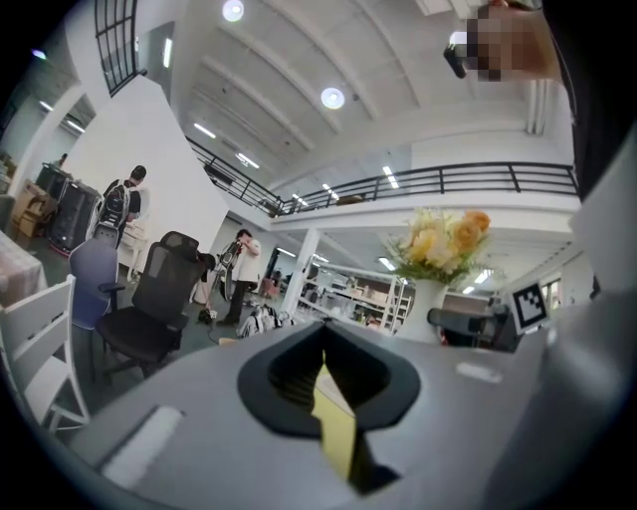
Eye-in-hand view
the point at (212, 234) depth (feet)	8.9
measured depth of the point at (207, 249) (feet)	8.8
distance camera to the point at (398, 211) (feet)	7.5
the point at (427, 161)–the point at (255, 220) distance (feet)	16.8
range the point at (212, 234) to the point at (344, 121) (feet)	17.9
